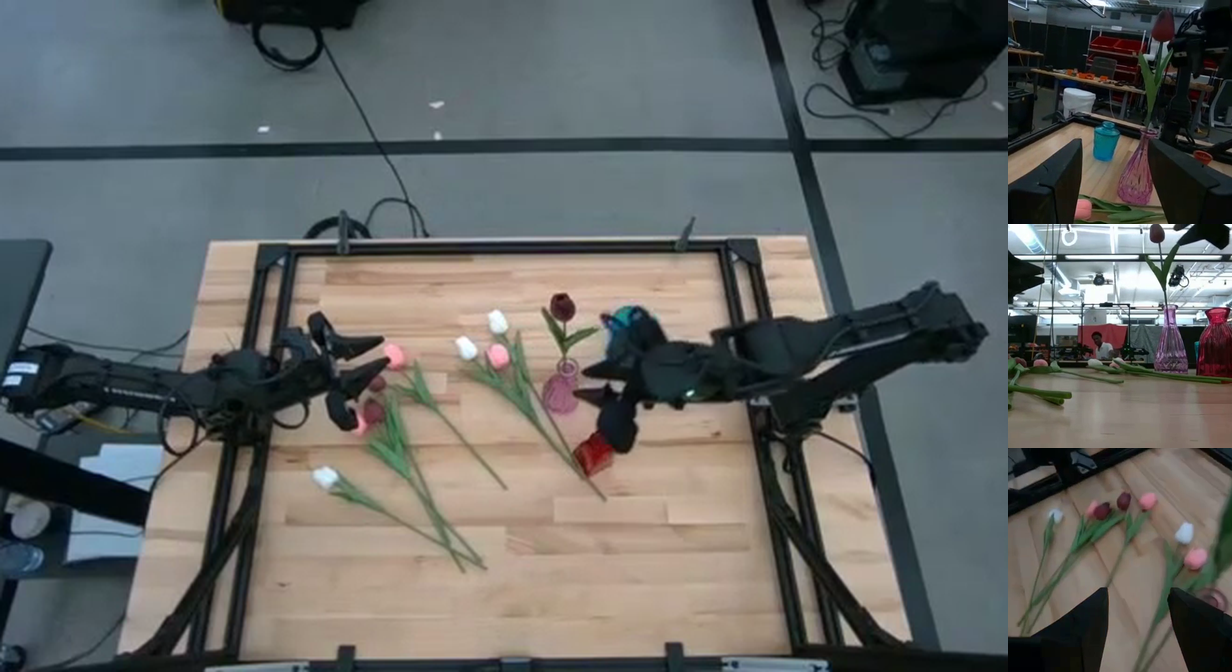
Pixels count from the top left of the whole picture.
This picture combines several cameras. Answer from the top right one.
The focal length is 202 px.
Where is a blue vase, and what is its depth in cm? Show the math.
Position in the image: (1106, 141)
Edges: (1105, 161), (1107, 121)
Apparent span = √((1107 - 1105)² + (161 - 121)²) = 40 px
Physical span ≈ 10.7 cm
Depth = focal length × physical span / apparent span = 202 × 10.7 / 40 = 54.0 cm
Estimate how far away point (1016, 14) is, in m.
4.906
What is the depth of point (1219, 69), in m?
0.325
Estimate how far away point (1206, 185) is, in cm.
6.0
